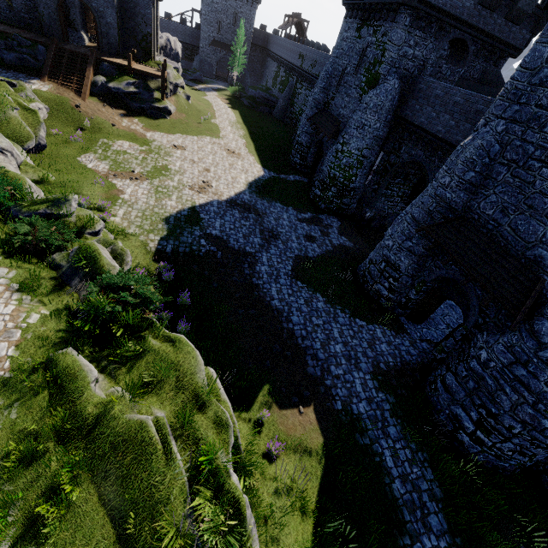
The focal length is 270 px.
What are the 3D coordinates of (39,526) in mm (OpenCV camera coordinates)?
(-4414, 4753, 5164)

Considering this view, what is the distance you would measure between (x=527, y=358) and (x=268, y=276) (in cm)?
1152

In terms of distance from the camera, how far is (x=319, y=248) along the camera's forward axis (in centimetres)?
1977

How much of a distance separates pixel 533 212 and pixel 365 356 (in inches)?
351

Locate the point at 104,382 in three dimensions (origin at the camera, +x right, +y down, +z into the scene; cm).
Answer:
(-459, 294, 744)

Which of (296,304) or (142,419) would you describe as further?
(296,304)

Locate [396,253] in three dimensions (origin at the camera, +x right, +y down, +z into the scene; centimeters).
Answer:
(697, -120, 1566)

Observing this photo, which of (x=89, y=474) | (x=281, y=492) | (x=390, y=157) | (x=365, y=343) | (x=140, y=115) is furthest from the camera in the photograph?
(x=140, y=115)

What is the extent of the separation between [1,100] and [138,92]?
1224cm

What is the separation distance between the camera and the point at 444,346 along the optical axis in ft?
43.9

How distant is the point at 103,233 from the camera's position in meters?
12.8

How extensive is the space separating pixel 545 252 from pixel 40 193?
859 inches

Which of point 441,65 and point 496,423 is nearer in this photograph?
point 496,423

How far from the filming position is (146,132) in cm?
2584

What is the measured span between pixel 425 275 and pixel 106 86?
31.0 meters

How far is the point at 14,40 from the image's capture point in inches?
906

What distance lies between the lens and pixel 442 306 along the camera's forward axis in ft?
60.8

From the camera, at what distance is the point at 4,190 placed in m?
11.5

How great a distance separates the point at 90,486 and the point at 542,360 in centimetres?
1343

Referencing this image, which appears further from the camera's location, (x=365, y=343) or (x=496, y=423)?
(x=365, y=343)

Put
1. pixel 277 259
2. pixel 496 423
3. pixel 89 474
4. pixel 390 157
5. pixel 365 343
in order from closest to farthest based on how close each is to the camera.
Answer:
pixel 89 474 → pixel 496 423 → pixel 365 343 → pixel 277 259 → pixel 390 157

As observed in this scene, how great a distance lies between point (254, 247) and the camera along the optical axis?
57.5 ft

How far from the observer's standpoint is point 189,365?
7.85 meters
